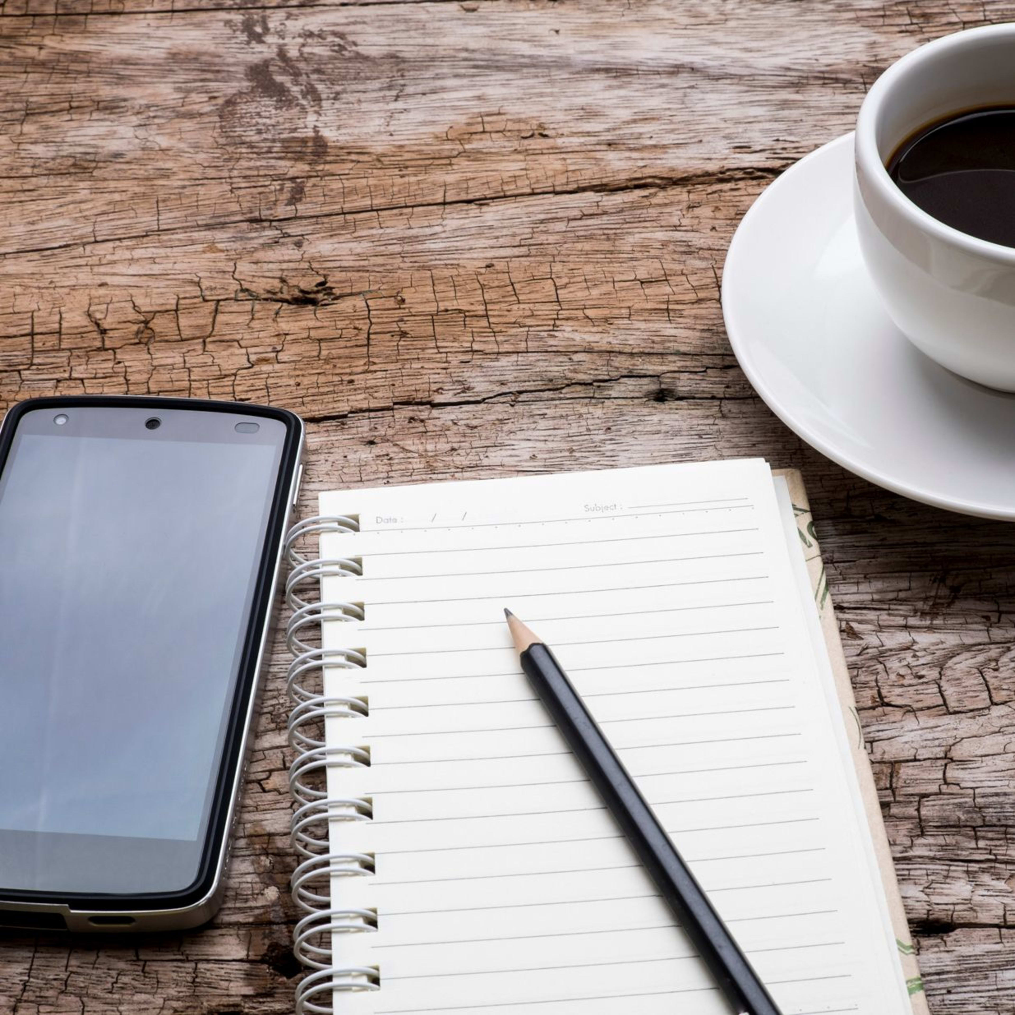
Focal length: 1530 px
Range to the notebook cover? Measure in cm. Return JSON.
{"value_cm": 30.6}
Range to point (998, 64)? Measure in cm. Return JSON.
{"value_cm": 32.7}
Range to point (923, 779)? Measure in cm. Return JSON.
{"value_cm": 30.7}
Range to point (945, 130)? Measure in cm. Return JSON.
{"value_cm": 32.9}
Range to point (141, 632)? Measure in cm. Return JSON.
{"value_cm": 31.4}
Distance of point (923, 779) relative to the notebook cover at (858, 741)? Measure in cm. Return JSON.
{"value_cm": 1.5}
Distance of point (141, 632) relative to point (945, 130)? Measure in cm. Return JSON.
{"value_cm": 20.1}
